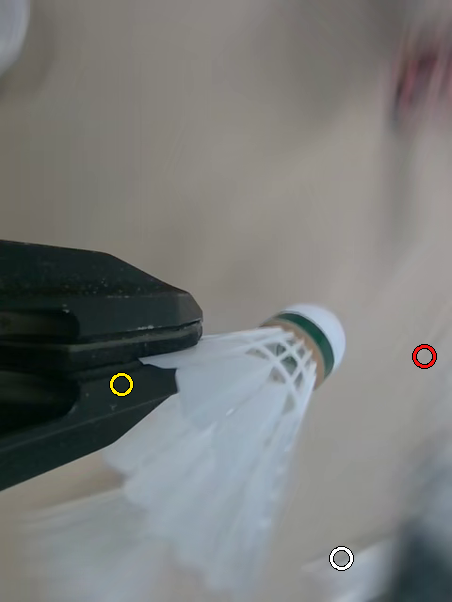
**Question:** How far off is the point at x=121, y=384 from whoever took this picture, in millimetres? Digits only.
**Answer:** 62

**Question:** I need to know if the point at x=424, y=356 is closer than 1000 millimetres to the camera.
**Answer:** yes

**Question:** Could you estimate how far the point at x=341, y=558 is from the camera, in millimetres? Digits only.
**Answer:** 331

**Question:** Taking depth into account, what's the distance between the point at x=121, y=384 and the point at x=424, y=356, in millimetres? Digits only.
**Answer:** 415

